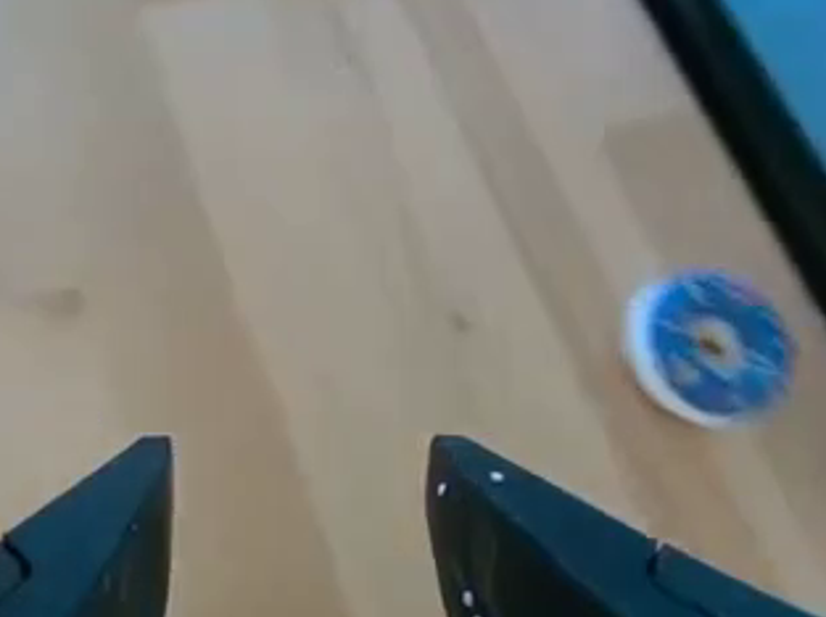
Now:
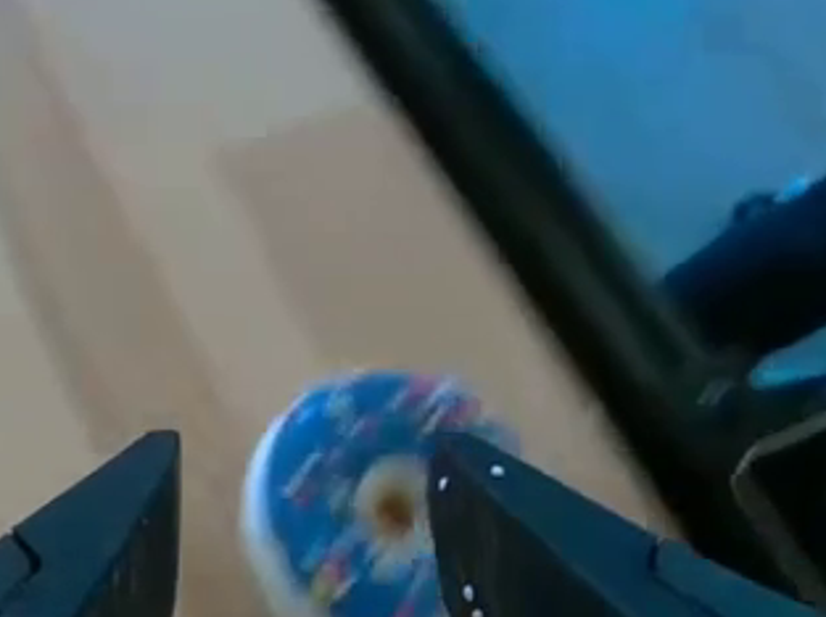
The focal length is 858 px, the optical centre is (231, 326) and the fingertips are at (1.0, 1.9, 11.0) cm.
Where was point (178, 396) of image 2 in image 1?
[579, 269]
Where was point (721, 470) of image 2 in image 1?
out of view
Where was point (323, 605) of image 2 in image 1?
[675, 387]
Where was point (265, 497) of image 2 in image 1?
[642, 326]
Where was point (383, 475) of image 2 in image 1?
[704, 328]
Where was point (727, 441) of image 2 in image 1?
out of view
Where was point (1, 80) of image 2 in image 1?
[469, 71]
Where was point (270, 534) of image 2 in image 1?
[646, 346]
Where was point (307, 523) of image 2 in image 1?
[667, 343]
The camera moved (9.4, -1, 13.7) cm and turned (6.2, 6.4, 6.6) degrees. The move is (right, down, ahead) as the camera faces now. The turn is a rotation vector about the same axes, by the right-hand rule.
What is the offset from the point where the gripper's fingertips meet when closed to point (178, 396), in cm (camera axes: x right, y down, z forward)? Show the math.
Same point in image 1: (579, 269)
Lens distortion: small
Without the rotation = (579, 269) rotated by (-6.2, -6.4, -6.6) degrees = (468, 330)
Disparity in x = 468 - 178 = 290 px
Pixels from centre = 468 - 231 = 237 px
Depth = (focal length * move right - pixels from centre * move ahead) / disparity = (858 * 9.4 - 237 * 13.7) / 290 = (8065.2 - 3246.9) / 290 = 4818.3 / 290 = 16.6 cm
Right of the camera = (x - centre x) * depth / focal length = (178 - 231) * 16.6 / 858 = -1.0 cm
Down from the camera = (y - centre y) * depth / focal length = (396 - 326) * 16.6 / 858 = 1.4 cm
Offset = (right, down, depth) - fingertips = (-1.0, 1.4, 16.6) - (1.0, 1.9, 11.0) = (-2.0, -0.5, 5.6) cm
If I closed now, would that point be between the fingertips? no
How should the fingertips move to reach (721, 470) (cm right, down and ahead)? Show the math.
Same point in image 1: out of view, so can't triangulate
Estimated depth: about 15.4 cm
Right of the camera = (x - centre x) * depth / focal length = (721 - 231) * 15.4 / 858 = 8.8 cm
Down from the camera = (y - centre y) * depth / focal length = (470 - 326) * 15.4 / 858 = 2.6 cm
Offset = (right, down, depth) - fingertips = (8.8, 2.6, 15.4) - (1.0, 1.9, 11.0) = (7.8, 0.7, 4.4) cm
If I closed now, would that point be between the fingertips? no
